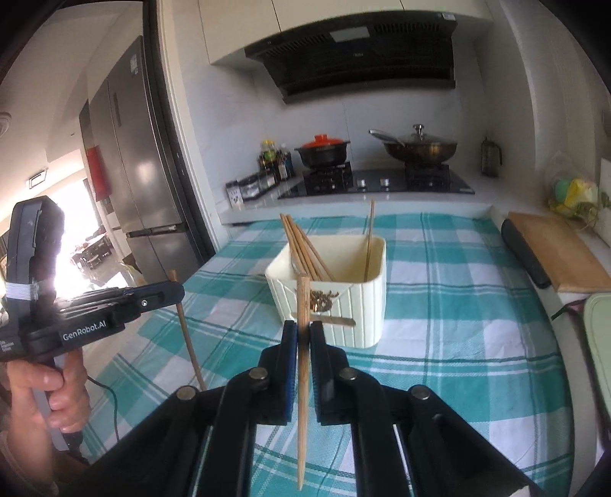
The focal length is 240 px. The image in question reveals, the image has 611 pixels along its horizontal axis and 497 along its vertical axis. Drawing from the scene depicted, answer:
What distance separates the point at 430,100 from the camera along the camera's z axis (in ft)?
2.68

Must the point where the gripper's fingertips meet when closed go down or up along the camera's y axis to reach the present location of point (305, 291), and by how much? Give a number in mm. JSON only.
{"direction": "up", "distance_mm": 21}

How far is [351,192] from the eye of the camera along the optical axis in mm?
801

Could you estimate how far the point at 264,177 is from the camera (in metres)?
1.07

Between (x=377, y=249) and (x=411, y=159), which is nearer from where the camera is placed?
(x=377, y=249)

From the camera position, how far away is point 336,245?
1.276 feet

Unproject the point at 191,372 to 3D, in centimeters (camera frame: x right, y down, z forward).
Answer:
(-18.9, 18.5, 34.2)

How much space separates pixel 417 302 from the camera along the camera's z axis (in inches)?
14.80

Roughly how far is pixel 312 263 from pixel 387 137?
0.53 metres

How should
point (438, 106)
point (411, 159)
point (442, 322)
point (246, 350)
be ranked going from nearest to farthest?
point (442, 322), point (246, 350), point (411, 159), point (438, 106)

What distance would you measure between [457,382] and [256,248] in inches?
24.25

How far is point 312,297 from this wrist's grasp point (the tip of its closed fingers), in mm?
171

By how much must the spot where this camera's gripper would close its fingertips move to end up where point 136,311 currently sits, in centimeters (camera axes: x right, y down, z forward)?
(-12.1, -0.3, 0.8)

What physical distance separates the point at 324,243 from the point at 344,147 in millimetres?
707

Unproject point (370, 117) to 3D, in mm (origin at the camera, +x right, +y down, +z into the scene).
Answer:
(352, -755, 995)

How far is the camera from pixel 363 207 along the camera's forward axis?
2.330 ft

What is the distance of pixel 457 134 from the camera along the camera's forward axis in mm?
851

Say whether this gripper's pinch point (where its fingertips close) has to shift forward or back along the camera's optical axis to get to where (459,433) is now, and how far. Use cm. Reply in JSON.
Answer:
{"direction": "back", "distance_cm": 8.5}

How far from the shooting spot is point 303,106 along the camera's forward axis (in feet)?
3.54

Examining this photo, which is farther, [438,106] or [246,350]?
[438,106]

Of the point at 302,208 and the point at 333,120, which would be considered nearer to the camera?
the point at 302,208

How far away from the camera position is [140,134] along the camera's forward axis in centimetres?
78.8

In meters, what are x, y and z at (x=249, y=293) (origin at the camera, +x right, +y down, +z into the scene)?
(-0.115, 0.063, 0.508)

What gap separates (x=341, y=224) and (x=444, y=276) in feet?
1.22

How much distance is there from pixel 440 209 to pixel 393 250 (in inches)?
10.06

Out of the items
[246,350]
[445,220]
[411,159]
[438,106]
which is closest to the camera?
[246,350]

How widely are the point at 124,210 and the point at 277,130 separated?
1108mm
